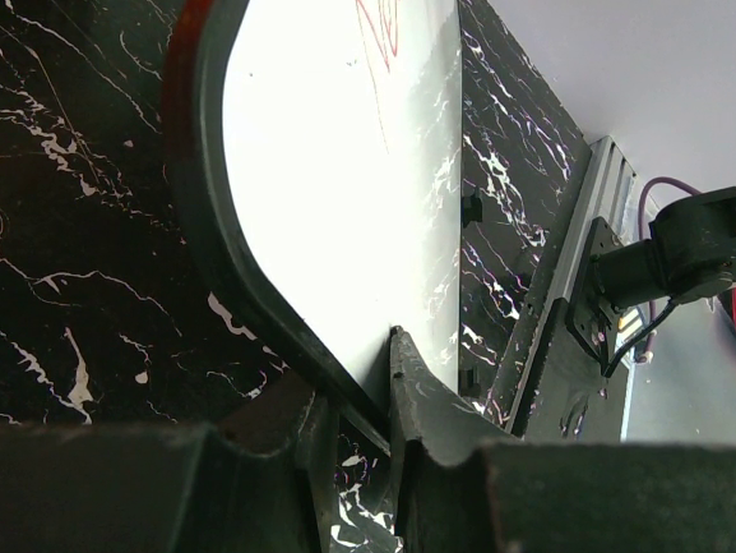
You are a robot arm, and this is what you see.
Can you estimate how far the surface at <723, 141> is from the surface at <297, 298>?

819 millimetres.

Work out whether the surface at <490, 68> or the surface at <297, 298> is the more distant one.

The surface at <490, 68>.

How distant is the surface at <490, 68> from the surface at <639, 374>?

385 millimetres.

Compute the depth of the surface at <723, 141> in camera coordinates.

692 millimetres.

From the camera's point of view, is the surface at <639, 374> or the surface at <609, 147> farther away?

The surface at <609, 147>.

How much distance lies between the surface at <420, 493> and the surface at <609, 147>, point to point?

783 millimetres.

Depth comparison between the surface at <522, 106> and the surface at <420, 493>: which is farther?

The surface at <522, 106>.

